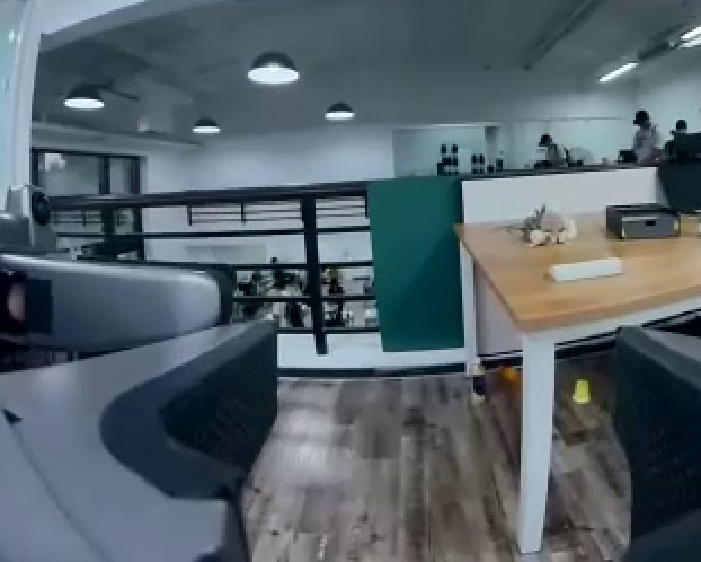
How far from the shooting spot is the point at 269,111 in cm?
585.4

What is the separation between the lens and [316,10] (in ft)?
11.602

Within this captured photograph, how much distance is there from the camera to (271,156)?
6.166 meters

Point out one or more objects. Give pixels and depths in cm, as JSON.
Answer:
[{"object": "black box", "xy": [641, 220], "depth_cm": 81.8}, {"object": "case", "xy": [584, 267], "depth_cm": 67.0}]

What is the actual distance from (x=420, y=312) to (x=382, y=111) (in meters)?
4.899

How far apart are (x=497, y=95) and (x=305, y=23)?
139.09 inches

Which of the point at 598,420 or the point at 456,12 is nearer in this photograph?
the point at 598,420

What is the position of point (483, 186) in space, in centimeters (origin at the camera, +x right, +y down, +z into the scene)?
(59.6, -40.9, 141.9)

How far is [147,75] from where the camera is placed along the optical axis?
477.2cm

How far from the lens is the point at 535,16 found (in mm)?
3377

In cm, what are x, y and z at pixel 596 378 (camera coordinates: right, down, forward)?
(111.2, 54.0, 141.3)

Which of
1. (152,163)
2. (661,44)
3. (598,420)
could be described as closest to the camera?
(598,420)

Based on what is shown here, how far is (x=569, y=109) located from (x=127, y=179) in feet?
29.663

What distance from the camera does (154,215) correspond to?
22.416 feet

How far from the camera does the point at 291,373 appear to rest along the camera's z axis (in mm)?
1890

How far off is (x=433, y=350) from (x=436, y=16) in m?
4.451

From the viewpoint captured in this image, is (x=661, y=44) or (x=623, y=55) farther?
(x=623, y=55)

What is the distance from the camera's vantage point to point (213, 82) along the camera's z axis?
217.79 inches
